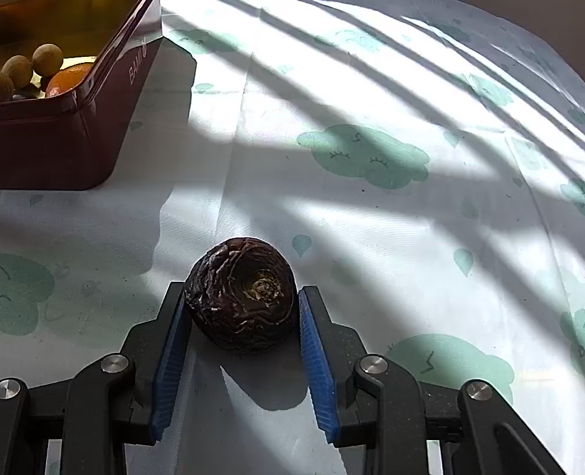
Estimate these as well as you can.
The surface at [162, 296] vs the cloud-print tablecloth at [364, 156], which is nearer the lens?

the surface at [162, 296]

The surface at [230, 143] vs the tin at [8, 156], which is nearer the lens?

the tin at [8, 156]

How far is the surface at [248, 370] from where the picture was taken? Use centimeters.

about 11.6 centimeters

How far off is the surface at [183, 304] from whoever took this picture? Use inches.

about 4.2 inches

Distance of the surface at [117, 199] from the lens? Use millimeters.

about 147 millimeters

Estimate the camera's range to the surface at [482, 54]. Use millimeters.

about 309 millimeters

